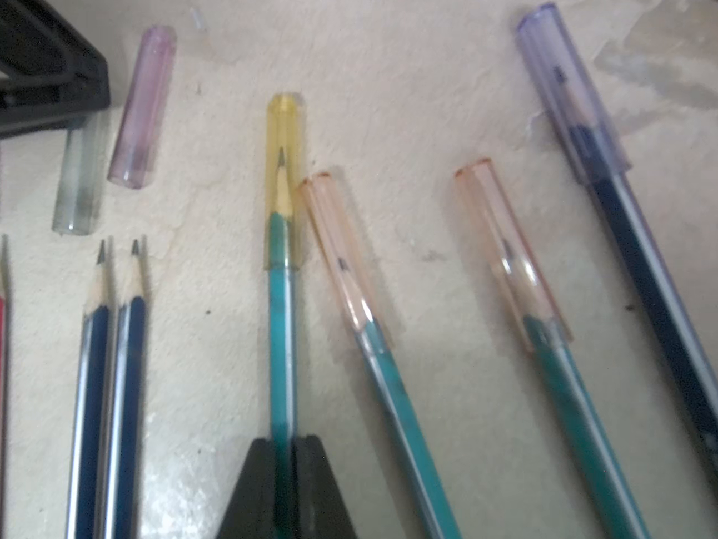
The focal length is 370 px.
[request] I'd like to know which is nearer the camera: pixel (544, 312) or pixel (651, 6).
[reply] Pretty sure it's pixel (544, 312).
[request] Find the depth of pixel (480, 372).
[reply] Roughly 10.8 cm.
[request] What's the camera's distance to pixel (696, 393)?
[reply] About 10.7 cm.
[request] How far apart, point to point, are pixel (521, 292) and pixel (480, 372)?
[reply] My estimate is 2.2 cm.
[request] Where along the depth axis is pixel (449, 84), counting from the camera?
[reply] 11.7 cm.
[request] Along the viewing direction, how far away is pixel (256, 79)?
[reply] Approximately 11.2 cm.
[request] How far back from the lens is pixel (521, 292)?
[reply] Depth: 10.5 cm.
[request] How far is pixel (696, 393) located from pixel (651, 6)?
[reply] Roughly 9.9 cm in a straight line.
